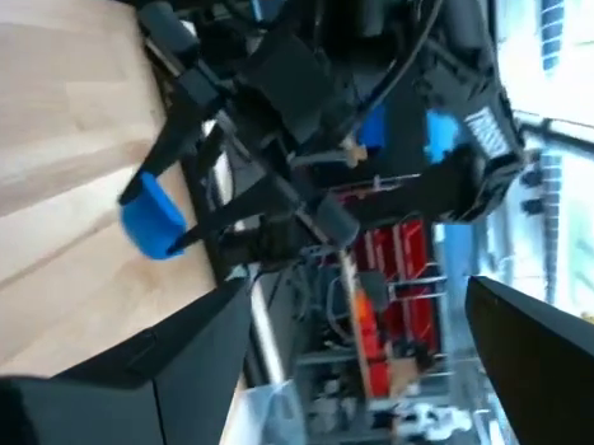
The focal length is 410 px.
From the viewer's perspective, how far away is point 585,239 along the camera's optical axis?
369.6cm

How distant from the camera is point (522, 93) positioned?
3642mm

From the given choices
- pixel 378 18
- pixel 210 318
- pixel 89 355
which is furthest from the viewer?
pixel 89 355

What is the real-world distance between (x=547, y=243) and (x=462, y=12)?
14.638ft

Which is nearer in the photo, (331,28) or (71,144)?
(331,28)

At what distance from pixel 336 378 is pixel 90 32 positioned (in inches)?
155.47

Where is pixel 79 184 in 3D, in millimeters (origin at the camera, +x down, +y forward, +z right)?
(-34, 383, -196)

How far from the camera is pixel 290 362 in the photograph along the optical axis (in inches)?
140.77

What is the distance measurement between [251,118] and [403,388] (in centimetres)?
384.2

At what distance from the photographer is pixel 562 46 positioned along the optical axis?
331.7 centimetres

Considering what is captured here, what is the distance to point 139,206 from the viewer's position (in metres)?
0.23

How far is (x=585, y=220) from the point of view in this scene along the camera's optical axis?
3.66m

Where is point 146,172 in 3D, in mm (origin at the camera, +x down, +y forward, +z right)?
(-28, 238, -85)

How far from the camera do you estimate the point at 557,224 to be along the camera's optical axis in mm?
3829

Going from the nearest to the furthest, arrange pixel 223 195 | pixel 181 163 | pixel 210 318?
pixel 210 318 → pixel 181 163 → pixel 223 195

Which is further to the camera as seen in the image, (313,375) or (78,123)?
(313,375)

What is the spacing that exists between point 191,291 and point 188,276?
0.067ft

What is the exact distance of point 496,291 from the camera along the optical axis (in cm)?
9.1

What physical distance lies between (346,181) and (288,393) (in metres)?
3.10

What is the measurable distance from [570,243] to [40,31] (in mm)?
4501

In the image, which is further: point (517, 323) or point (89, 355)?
point (89, 355)

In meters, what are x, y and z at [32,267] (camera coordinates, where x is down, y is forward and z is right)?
(0.034, 0.321, -0.200)

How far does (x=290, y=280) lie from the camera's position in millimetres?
3740
